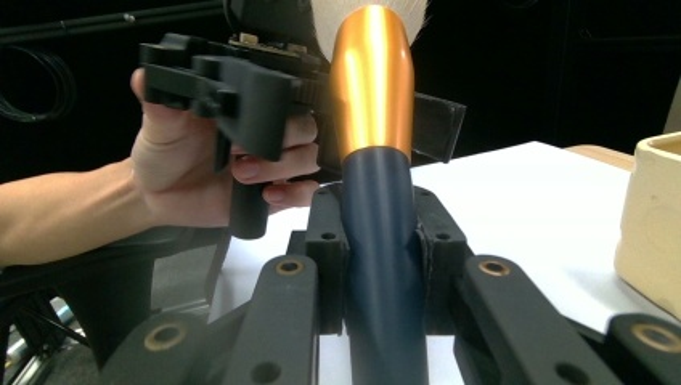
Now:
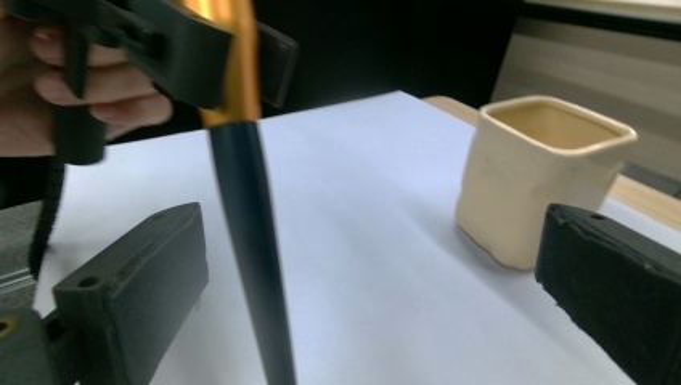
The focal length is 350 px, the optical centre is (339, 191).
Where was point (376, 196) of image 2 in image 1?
[514, 243]
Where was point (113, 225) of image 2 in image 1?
[269, 256]
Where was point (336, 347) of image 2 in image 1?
out of view
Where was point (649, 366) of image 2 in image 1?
on the gripper
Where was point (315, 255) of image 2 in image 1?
hidden
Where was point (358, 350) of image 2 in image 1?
out of view
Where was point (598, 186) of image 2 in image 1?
out of view
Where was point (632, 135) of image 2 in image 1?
out of view
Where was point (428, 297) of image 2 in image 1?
hidden
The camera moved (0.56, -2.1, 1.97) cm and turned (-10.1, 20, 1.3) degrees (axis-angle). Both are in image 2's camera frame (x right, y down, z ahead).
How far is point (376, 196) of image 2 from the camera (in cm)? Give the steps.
Match in image 1: (514, 243)
Lens distortion: small
Without the rotation = (514, 243) rotated by (10.1, -20, -1.3) degrees = (379, 176)
Shift in y = 176 − 196 = -20 px
Pixels from centre = 176 − 191 = -15 px
Depth = (focal length × move down − pixels from centre × move ahead) ÷ shift = (350 × (-2.1) − (-15) × 1.97) ÷ (-20) = (-735 − (-29.55)) ÷ (-20) = -705.45 ÷ (-20) = 35.3 cm
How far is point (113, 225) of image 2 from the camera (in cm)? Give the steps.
Match in image 1: (269, 256)
Lens distortion: small
Without the rotation = (269, 256) rotated by (10.1, -20, -1.3) degrees = (130, 201)
Shift in y = 201 − 225 = -24 px
Pixels from centre = 201 − 191 = 10 px
Depth = (focal length × move down − pixels from centre × move ahead) ÷ shift = (350 × (-2.1) − 10 × 1.97) ÷ (-24) = (-735 − 19.7) ÷ (-24) = -754.7 ÷ (-24) = 31.4 cm
